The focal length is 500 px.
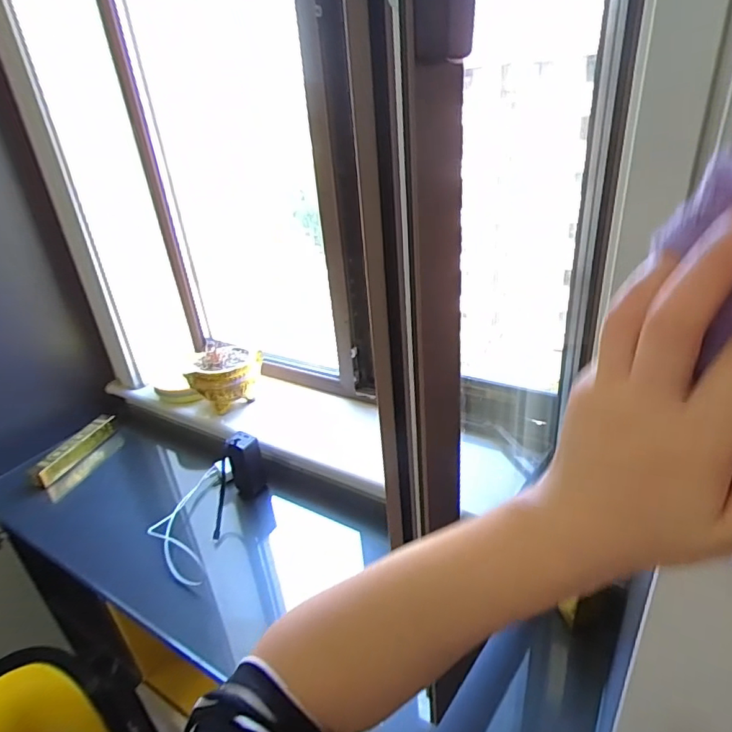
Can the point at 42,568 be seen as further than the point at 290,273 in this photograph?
No

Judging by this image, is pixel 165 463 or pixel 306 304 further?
pixel 306 304

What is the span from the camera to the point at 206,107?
4.261 ft

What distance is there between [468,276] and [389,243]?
1.479ft

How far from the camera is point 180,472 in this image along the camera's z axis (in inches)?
54.94

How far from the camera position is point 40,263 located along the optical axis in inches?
39.63

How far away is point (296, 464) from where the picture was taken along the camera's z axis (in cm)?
108.5

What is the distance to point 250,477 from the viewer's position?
100.0 centimetres

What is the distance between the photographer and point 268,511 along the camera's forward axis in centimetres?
107.9

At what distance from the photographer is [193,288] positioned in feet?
4.538

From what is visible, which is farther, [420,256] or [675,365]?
[420,256]

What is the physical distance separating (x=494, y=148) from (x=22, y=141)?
908mm

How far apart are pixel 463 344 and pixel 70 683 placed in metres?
0.868

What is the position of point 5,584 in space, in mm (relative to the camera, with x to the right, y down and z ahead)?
(-728, 442, 1001)

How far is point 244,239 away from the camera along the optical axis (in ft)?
5.017

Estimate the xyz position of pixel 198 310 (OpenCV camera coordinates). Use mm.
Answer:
(-475, -157, 1403)

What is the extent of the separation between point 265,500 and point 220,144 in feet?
3.149

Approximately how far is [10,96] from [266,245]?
29.19 inches

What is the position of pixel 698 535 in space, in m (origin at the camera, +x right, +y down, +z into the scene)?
(0.130, 0.066, 0.195)

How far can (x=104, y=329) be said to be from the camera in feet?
3.842

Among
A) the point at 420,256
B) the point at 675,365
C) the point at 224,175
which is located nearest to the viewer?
the point at 675,365

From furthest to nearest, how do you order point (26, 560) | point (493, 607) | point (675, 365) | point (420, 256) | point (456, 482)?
point (26, 560) → point (456, 482) → point (420, 256) → point (493, 607) → point (675, 365)

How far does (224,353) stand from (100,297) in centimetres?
35.1
